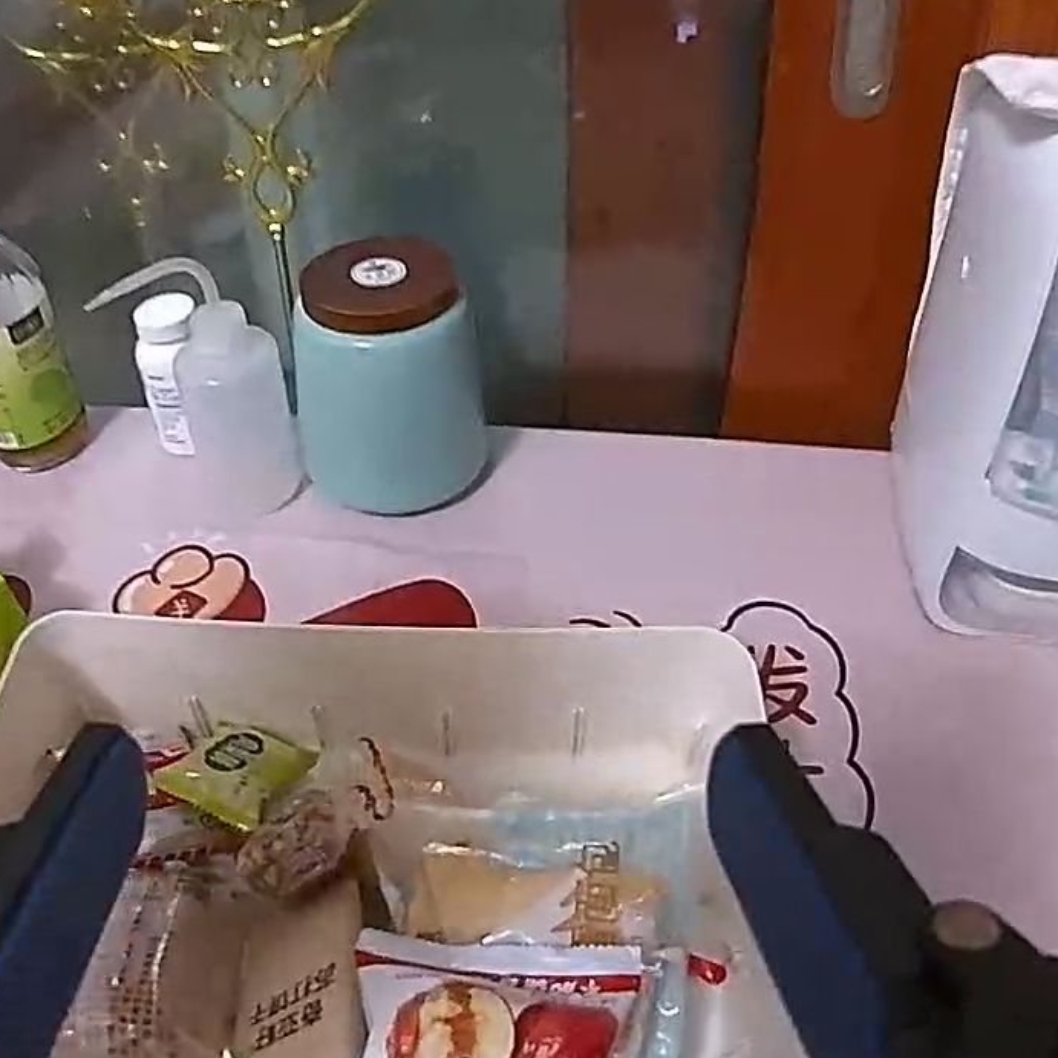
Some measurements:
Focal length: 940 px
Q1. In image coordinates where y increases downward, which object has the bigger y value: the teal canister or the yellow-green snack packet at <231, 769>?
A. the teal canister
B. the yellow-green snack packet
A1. B. the yellow-green snack packet

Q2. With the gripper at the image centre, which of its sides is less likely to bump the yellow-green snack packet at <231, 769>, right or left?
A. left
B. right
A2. B. right

